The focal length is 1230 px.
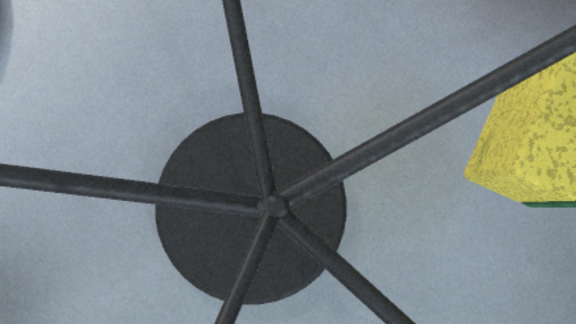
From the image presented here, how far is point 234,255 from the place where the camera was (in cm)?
75.7

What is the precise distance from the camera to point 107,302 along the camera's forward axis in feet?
2.508

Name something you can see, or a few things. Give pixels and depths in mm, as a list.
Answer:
- sponge [560,128]: 524 mm

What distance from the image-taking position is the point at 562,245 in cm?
78.5

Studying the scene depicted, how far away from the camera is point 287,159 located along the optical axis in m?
0.762
